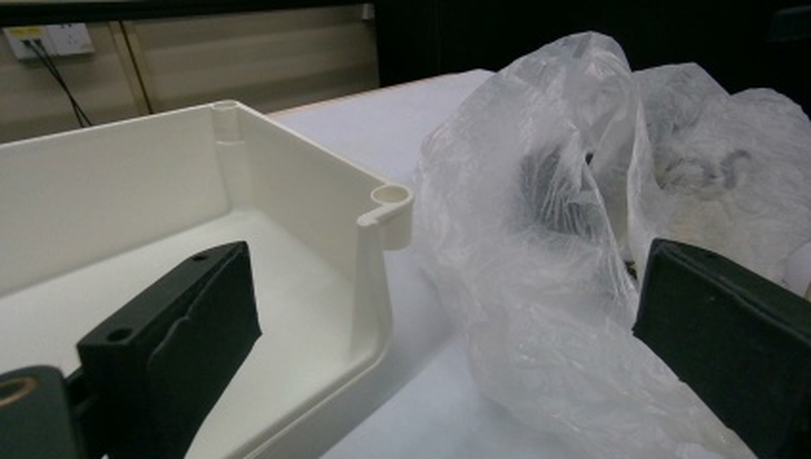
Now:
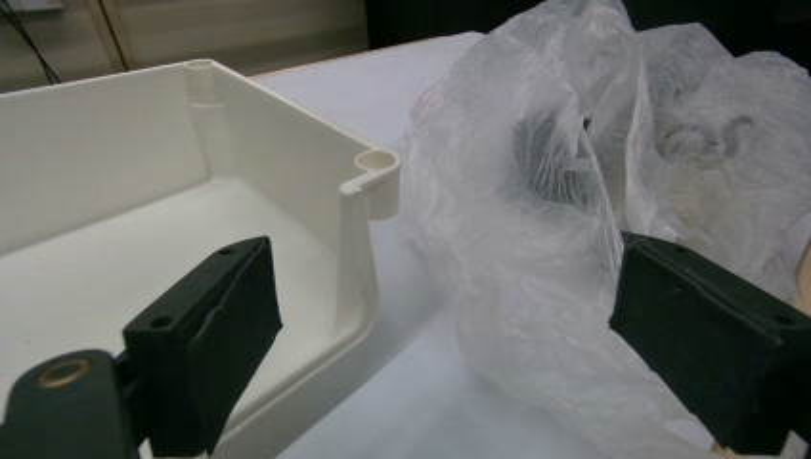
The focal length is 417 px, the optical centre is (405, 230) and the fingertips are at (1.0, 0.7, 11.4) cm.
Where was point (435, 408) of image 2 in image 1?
[448, 433]
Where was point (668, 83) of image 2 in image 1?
[666, 119]
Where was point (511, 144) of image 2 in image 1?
[518, 178]
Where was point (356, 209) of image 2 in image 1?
[372, 240]
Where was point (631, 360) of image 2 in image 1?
[637, 384]
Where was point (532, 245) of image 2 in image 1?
[539, 274]
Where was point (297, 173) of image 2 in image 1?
[315, 206]
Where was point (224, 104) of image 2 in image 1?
[246, 141]
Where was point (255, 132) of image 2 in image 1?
[275, 168]
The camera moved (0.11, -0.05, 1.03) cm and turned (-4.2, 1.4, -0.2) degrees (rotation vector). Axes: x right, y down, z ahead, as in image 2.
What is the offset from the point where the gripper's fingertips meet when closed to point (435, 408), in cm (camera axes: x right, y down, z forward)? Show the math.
Same point in image 1: (448, 433)
Lens distortion: small, but the shift is too small to rely on once the turn is undone
Depth ~ 17.5 cm
Right of the camera = (x - centre x) * depth / focal length = (435 - 405) * 17.5 / 417 = 1.3 cm
Down from the camera = (y - centre y) * depth / focal length = (408 - 230) * 17.5 / 417 = 7.5 cm
From the fingertips = (right, down, depth) - fingertips = (1.3, 7.5, 17.5) - (1.0, 0.7, 11.4) = (0.3, 6.8, 6.1) cm
Between the fingers? no
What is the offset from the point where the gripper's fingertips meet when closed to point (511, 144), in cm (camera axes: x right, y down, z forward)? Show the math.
Same point in image 1: (518, 178)
Lens distortion: small
With the camera's turn undone = (518, 178) rotated by (4.2, -1.4, 0.2) degrees = (509, 147)
Parallax in y = 147 - 144 = 3 px, too small to triangulate
Depth ~ 20.8 cm
Right of the camera = (x - centre x) * depth / focal length = (511 - 405) * 20.8 / 417 = 5.3 cm
Down from the camera = (y - centre y) * depth / focal length = (144 - 230) * 20.8 / 417 = -4.3 cm
From the fingertips = (right, down, depth) - fingertips = (5.3, -4.3, 20.8) - (1.0, 0.7, 11.4) = (4.3, -5.0, 9.4) cm
Between the fingers? no
